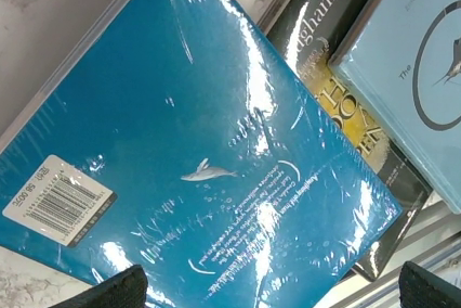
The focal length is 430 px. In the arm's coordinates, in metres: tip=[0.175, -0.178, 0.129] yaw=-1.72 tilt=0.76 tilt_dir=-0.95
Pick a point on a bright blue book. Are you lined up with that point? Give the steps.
Bright blue book: pixel (175, 153)
Where the gripper would land if it went straight down: (176, 203)
Gap right in the picture ≈ 0.001 m
Gap up in the picture ≈ 0.026 m
Picture right, in the arm's axes = (cos(yaw), sin(yaw)) = (cos(-1.72), sin(-1.72)) = (-0.149, -0.989)
Picture up, in the arm's axes = (-sin(yaw), cos(yaw)) = (0.989, -0.149)
Move = gap right × picture right + gap up × picture up = 0.001 × (-0.149, -0.989) + 0.026 × (0.989, -0.149) = (0.026, -0.005) m
New position = tip + move = (0.175, -0.178) + (0.026, -0.005) = (0.201, -0.183) m
Distance to move = √(0.026² + (-0.005)²) = 0.026 m
Lined up (within 0.02 m)? 0.026 ≥ 0.02, so no
